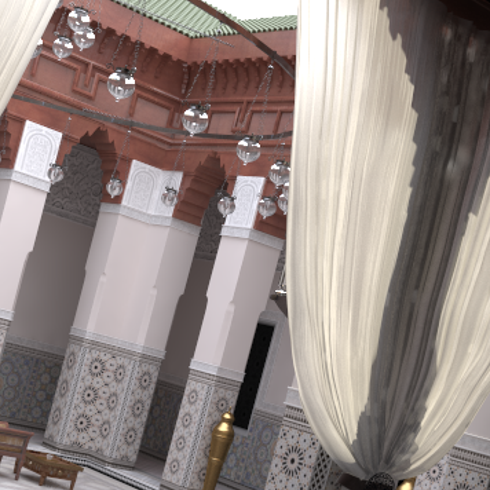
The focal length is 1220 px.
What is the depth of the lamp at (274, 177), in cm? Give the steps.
Opposite edges: (280, 139), (275, 212)
Actual size ≈ 30.4 cm
Size in pixels = √((280 − 275)² + (212 − 139)²) = 73 px
Depth = focal length × actual size / size in pixels = 1220 × 30.4 / 73 = 508.1 cm
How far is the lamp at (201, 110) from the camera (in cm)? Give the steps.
Opposite edges: (214, 34), (198, 135)
Actual size ≈ 30.1 cm
Size in pixels = √((214 − 198)² + (135 − 34)²) = 102 px
Depth = focal length × actual size / size in pixels = 1220 × 30.1 / 102 = 360.0 cm
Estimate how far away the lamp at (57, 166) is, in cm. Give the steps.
Opposite edges: (66, 116), (57, 183)
Actual size ≈ 32.2 cm
Size in pixels = √((66 − 57)² + (183 − 116)²) = 68 px
Depth = focal length × actual size / size in pixels = 1220 × 32.2 / 68 = 577.7 cm
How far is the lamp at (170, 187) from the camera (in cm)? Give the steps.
Opposite edges: (186, 135), (168, 207)
Actual size ≈ 34.1 cm
Size in pixels = √((186 − 168)² + (207 − 135)²) = 74 px
Depth = focal length × actual size / size in pixels = 1220 × 34.1 / 74 = 562.2 cm
